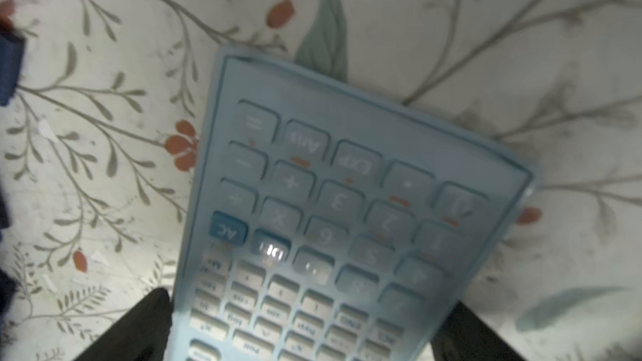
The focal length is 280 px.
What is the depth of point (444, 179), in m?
0.071
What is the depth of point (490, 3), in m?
0.067
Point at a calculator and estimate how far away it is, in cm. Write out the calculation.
Position in the image: (353, 210)
Opposite edges: (186, 222), (473, 273)
Size in pixels = sqrt((473 - 186)^2 + (273 - 222)^2) = 291 px
Actual size ≈ 8.3 cm
Distance = focal length * actual size / size in pixels = 280 * 8.3 / 291 = 8.0 cm
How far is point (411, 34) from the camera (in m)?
0.072
